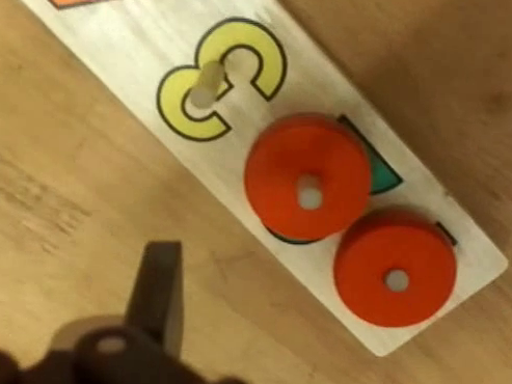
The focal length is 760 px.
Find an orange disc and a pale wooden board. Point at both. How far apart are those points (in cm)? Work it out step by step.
Orange disc: pixel (396, 265), depth ~ 22.5 cm
Pale wooden board: pixel (133, 36), depth ~ 22.7 cm
Gap in the image plane ~ 10.3 cm
Depth gap = 22.7 - 22.5 = 0.2 cm
Total distance = sqrt(gap in the image plane**2 + depth gap**2) = sqrt(10.3**2 + 0.2**2) = 10.3 cm
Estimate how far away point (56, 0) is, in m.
0.225
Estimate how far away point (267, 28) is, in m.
0.218
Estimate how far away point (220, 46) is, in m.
0.223
